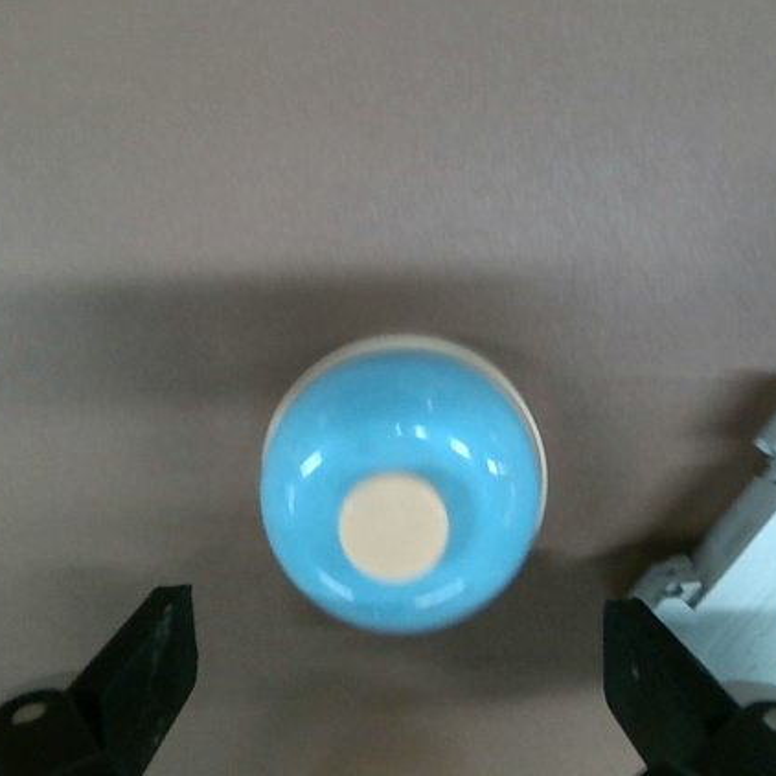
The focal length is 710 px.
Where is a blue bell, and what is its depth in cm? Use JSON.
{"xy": [403, 508], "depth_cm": 12.9}
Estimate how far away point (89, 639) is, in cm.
17.0
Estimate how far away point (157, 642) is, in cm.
13.0
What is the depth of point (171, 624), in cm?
13.7
